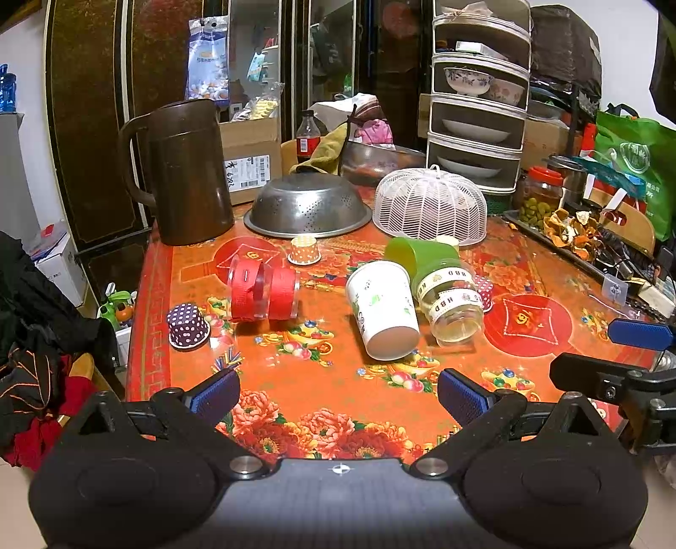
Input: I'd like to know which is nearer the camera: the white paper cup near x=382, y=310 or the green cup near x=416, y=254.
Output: The white paper cup
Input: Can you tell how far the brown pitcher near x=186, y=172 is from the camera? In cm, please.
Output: 46.8 centimetres
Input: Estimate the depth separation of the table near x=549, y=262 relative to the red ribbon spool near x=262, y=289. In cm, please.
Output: 17.9 centimetres
